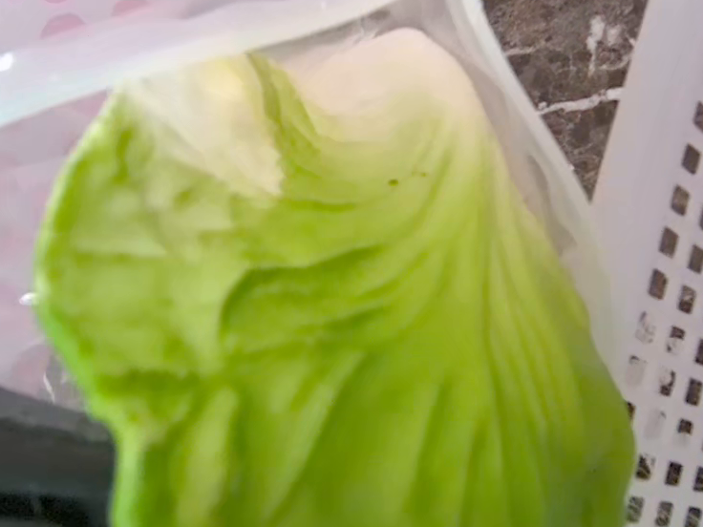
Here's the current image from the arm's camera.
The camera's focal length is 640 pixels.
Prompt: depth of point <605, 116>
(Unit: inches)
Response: It's about 11.0 inches away.

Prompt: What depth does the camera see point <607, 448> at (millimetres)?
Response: Estimated at 92 millimetres.

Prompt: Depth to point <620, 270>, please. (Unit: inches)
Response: About 5.9 inches from the camera.

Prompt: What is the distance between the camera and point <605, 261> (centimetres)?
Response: Roughly 14.9 centimetres.

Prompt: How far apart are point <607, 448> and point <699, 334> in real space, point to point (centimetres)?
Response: roughly 9.5 centimetres

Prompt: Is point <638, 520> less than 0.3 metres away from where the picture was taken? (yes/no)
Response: yes

